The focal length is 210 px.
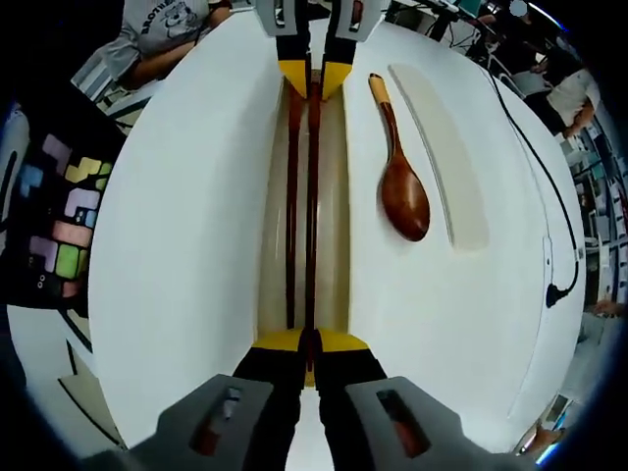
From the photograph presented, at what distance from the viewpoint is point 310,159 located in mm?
144

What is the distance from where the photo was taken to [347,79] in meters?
0.17

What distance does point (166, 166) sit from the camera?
0.14m

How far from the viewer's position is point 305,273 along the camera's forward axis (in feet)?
0.42

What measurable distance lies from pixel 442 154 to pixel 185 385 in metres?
0.30

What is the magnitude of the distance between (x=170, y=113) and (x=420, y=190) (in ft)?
0.82

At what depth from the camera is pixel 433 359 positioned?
0.12 meters

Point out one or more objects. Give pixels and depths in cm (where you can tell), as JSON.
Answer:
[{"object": "black cable", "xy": [556, 293]}, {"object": "chopstick", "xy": [311, 196], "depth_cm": 13.8}, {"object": "narrow cream case tray", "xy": [334, 196], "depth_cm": 14.1}, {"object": "person", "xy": [167, 29]}, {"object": "brown wooden spoon", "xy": [402, 196], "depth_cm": 13.0}]

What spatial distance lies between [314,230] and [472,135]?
0.749ft

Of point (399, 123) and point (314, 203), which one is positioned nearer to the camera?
point (314, 203)

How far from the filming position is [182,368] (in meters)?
0.11

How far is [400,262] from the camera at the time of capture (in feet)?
0.45

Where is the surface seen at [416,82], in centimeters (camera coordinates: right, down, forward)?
(13.2, -19.1, 18.2)

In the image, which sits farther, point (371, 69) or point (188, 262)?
point (371, 69)

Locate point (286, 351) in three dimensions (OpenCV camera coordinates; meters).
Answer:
(-0.011, 0.051, 0.080)

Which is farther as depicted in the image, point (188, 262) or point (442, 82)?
point (442, 82)

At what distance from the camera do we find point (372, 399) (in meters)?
0.05

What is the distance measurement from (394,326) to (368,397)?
0.288ft
